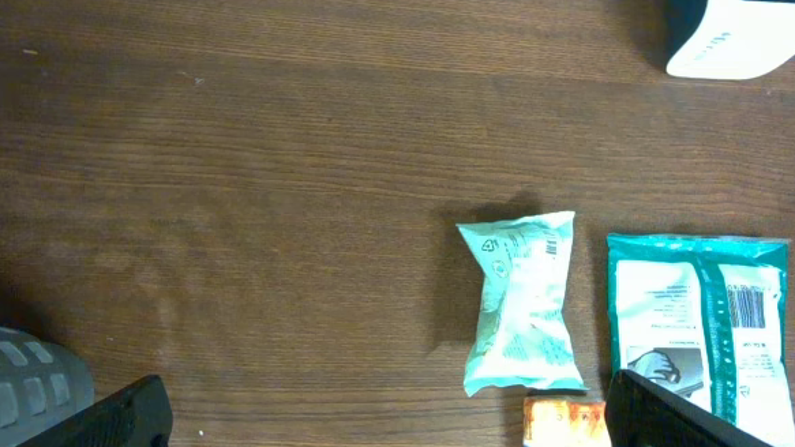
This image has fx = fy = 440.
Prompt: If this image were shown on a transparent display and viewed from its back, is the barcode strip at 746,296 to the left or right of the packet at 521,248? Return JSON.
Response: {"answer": "left"}

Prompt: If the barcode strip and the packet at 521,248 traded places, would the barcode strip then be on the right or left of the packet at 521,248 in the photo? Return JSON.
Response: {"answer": "left"}

